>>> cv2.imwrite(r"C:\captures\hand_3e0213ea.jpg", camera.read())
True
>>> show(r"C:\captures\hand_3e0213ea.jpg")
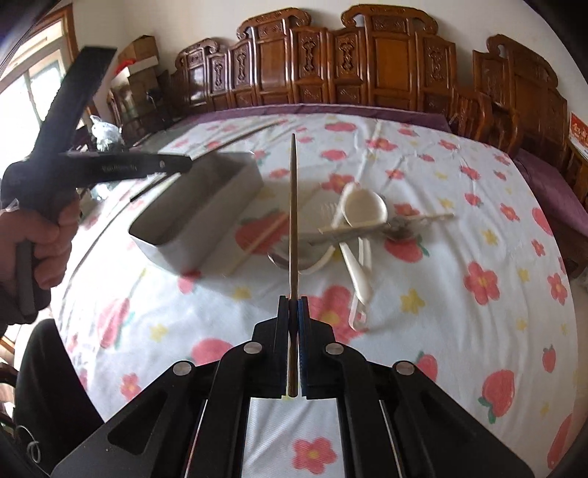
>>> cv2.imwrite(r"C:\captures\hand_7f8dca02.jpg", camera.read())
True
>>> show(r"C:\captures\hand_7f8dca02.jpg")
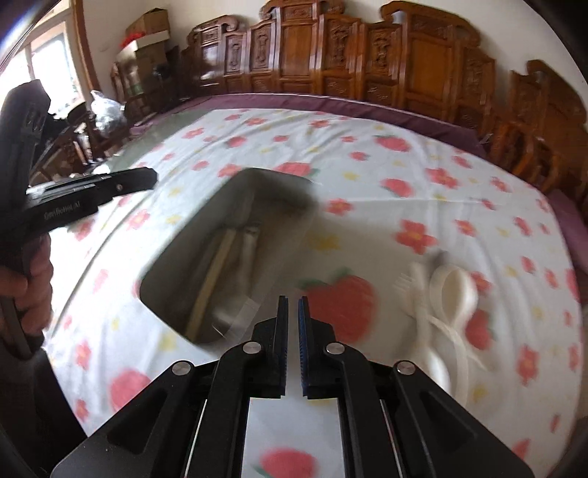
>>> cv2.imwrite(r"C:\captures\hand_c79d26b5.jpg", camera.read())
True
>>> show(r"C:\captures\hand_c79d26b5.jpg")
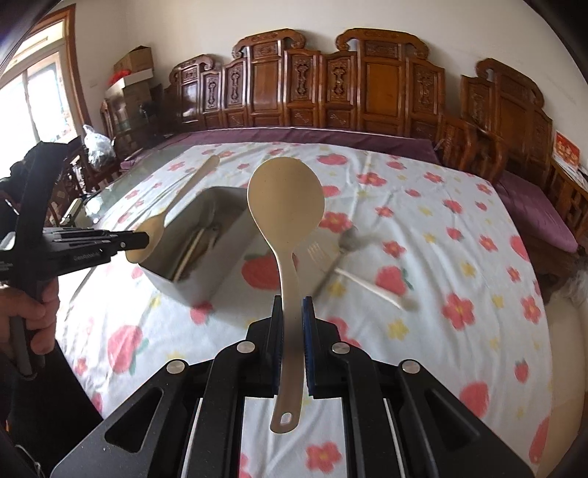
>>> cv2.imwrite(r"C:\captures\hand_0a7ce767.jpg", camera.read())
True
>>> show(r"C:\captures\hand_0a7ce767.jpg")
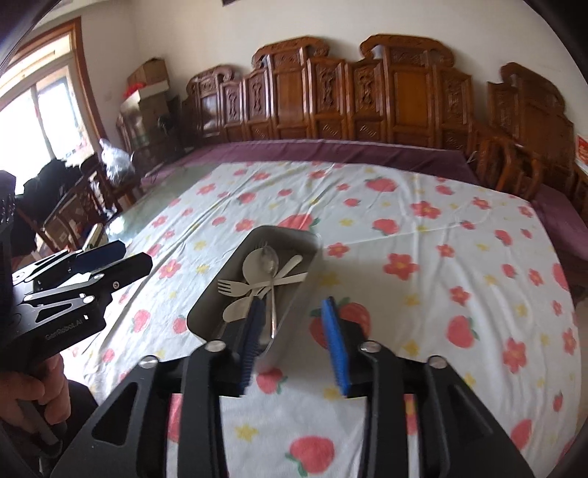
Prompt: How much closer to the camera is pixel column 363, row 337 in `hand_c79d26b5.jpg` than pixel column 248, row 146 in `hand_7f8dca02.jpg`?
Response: 20.2 centimetres

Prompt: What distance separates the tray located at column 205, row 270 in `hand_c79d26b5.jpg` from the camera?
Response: 26.6 centimetres

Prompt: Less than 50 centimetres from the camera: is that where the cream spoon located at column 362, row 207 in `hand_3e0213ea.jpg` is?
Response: yep

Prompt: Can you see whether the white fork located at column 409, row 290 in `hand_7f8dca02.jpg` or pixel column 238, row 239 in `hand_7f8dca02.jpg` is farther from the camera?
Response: pixel column 238, row 239 in `hand_7f8dca02.jpg`

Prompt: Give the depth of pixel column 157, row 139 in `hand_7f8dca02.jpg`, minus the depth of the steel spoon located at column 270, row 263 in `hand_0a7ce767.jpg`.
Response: 23.2 centimetres

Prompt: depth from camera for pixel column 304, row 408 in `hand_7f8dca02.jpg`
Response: 15.9 centimetres

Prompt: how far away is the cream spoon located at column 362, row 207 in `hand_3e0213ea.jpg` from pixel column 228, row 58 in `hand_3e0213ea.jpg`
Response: 161.7 centimetres

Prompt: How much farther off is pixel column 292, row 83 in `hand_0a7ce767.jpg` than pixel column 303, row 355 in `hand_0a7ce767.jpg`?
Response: 84.6 centimetres

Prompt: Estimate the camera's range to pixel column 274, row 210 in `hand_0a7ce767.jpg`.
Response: 50.3 centimetres

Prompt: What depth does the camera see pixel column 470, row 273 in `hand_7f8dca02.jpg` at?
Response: 22.0 centimetres

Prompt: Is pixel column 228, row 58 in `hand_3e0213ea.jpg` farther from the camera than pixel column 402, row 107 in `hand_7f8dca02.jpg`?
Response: yep

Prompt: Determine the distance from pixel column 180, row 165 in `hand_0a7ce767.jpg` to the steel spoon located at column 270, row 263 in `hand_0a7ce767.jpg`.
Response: 139.5 centimetres

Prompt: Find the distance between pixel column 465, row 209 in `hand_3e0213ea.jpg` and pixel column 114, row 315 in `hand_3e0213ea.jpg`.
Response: 52.6 centimetres

